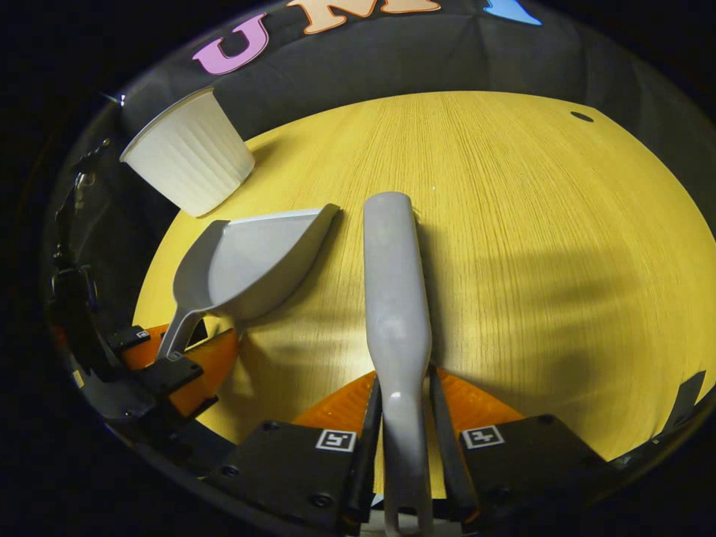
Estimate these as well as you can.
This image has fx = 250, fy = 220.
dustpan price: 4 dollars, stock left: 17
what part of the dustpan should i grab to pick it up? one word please handle
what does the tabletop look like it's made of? it looks like light yellowish wood or a wood-grain laminate.
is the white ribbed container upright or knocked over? upright
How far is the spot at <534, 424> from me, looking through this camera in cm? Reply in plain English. I'd estimate 5.0 centimetres.
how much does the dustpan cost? 4 dollars
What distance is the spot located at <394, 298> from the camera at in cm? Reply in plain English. Roughly 12.2 centimetres from the viewpoint.
